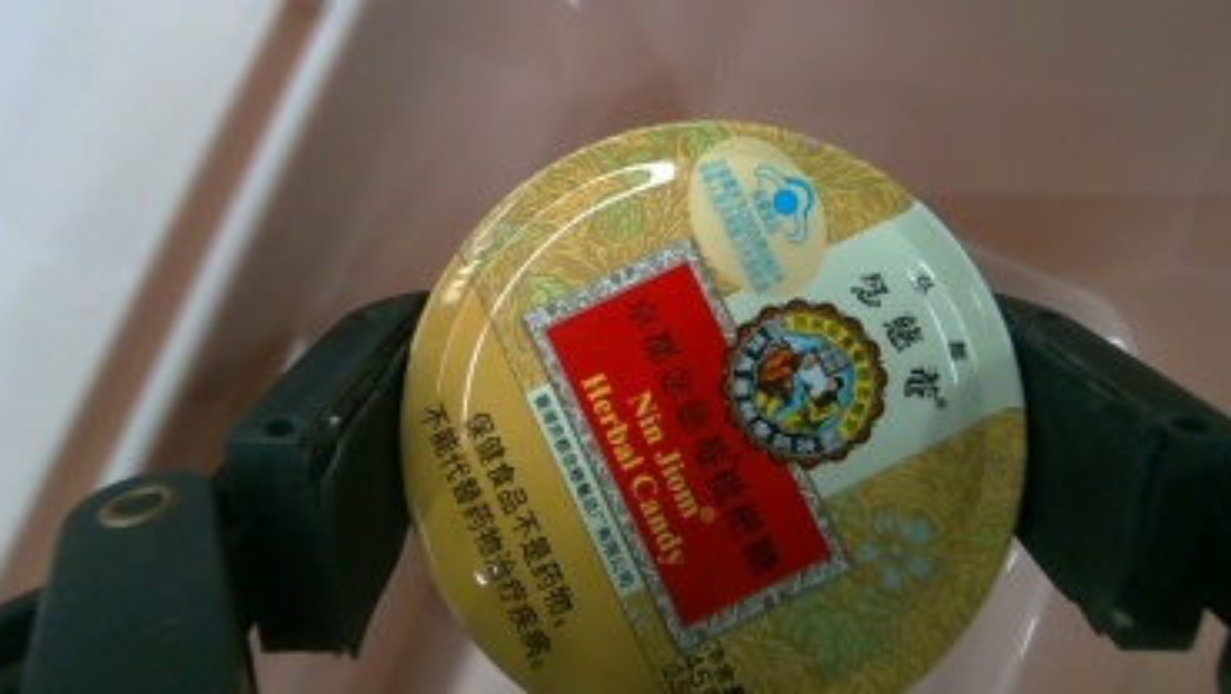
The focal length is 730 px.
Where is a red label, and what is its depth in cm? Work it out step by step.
Pixel: (722, 515)
Endpoints: (614, 295), (757, 589)
Size in pixels = √((757 - 614)² + (589 - 295)²) = 327 px
True size ≈ 3.4 cm
Distance = focal length · true size / size in pixels = 730 · 3.4 / 327 = 7.6 cm
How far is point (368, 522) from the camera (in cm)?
7.3
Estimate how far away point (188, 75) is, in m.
0.218
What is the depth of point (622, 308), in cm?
7.7
